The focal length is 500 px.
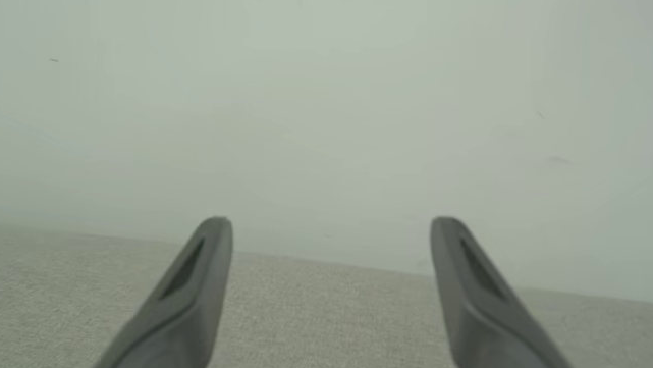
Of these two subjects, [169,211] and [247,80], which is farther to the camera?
[169,211]

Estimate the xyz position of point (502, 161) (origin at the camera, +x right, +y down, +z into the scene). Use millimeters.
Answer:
(211, -27, 597)

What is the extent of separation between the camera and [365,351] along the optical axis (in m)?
0.346

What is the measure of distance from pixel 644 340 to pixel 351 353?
229 mm

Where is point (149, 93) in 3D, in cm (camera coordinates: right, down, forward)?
(-23.3, -11.9, 65.9)

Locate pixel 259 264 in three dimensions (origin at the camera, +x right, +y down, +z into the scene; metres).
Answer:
(-0.065, 0.077, 0.476)

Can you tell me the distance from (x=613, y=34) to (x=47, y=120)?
727mm

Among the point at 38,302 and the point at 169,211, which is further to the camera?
the point at 169,211

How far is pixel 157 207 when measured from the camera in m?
0.714

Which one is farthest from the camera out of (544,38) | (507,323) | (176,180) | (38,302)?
(176,180)

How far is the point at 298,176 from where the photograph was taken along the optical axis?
0.656m

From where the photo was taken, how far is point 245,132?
0.649 metres

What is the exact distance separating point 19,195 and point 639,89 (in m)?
0.850

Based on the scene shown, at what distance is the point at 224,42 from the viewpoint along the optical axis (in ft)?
2.024

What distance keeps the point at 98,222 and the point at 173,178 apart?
15.3 cm

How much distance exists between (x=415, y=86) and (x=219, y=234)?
0.518 meters

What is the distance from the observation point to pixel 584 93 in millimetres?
555

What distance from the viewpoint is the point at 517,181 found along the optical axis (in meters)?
0.601

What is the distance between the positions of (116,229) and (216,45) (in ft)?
1.056

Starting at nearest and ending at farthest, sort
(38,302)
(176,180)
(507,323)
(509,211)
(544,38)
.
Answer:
(507,323), (38,302), (544,38), (509,211), (176,180)

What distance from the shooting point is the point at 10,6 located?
25.96 inches

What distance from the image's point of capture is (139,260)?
0.475m

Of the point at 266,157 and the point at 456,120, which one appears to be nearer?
the point at 456,120
